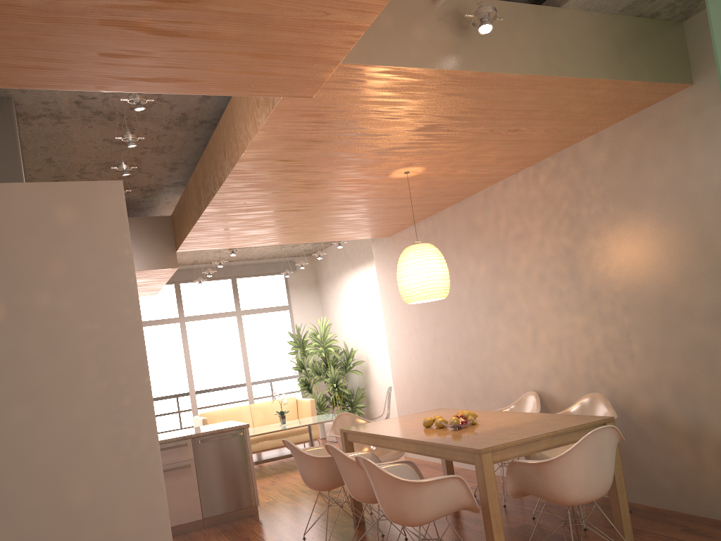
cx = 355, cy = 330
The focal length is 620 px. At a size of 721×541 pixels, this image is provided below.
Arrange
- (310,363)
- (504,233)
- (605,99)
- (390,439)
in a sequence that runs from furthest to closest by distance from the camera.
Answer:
(310,363)
(504,233)
(390,439)
(605,99)

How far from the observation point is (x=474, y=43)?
10.6 ft

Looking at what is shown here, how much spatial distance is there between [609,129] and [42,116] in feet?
13.2

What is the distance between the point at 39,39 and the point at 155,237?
473 cm

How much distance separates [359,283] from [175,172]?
190 inches

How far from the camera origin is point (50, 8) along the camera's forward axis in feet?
6.15

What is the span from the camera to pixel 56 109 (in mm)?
4267

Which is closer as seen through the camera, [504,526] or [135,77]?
[135,77]

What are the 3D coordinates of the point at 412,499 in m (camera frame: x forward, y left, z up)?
(3.44, -0.31, -0.93)

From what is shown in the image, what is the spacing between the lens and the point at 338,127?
12.2 feet

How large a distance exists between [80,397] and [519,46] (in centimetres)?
280

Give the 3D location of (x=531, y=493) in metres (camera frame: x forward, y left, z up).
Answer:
(3.64, -1.03, -0.95)

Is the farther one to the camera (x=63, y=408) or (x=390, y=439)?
(x=390, y=439)

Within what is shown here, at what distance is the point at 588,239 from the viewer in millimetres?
4821

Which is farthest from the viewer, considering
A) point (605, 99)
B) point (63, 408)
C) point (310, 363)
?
point (310, 363)

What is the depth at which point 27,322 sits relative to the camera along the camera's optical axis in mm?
2318

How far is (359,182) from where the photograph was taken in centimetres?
502

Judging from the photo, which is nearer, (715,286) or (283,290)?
(715,286)

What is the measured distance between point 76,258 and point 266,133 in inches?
63.4

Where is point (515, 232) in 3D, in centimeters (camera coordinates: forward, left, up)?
(558, -143, 88)

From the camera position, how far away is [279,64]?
8.03 feet

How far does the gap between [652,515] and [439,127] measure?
120 inches

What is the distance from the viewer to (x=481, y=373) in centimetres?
631
